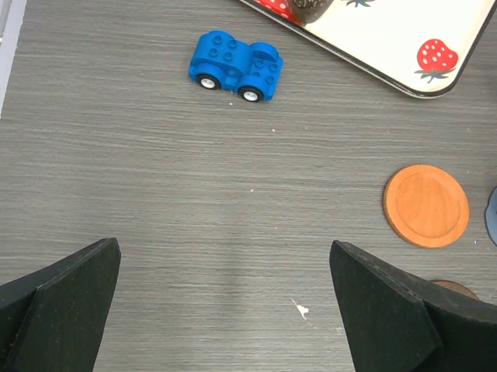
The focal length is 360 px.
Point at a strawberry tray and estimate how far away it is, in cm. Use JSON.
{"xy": [404, 39], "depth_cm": 43.3}
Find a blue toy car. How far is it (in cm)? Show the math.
Position in the image: (236, 66)
Opposite edges: (194, 53), (278, 78)
Size in the image = sqrt((278 - 194)^2 + (78 - 53)^2) = 88 px
True size ≈ 9.2 cm
Depth = focal length * true size / size in the image = 360 * 9.2 / 88 = 37.6 cm
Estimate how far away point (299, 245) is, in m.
0.363
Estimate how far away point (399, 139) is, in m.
0.401
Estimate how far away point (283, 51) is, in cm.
42.2
